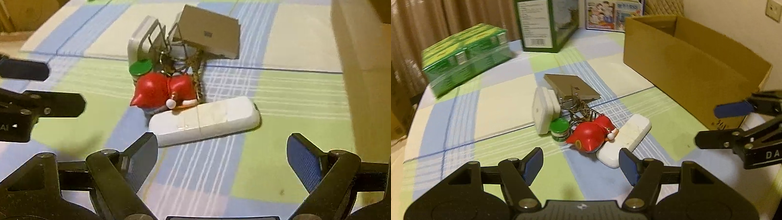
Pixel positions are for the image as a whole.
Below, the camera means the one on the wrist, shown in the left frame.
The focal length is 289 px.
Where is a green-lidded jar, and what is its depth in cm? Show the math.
Location: (141, 69)
Endpoints: (129, 71), (153, 63)
Size in the image = sqrt((153 - 129)**2 + (71 - 63)**2) = 25 px
Actual size ~ 3.1 cm
Distance = focal length * actual size / size in the image = 289 * 3.1 / 25 = 35.8 cm
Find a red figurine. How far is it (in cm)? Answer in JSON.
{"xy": [161, 90], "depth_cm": 29.8}
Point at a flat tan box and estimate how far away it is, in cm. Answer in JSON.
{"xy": [209, 32], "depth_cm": 39.2}
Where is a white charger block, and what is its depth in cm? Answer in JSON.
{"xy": [141, 38], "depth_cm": 34.1}
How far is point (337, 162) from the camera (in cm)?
8.6
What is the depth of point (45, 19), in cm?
114.2
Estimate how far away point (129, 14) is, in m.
0.525
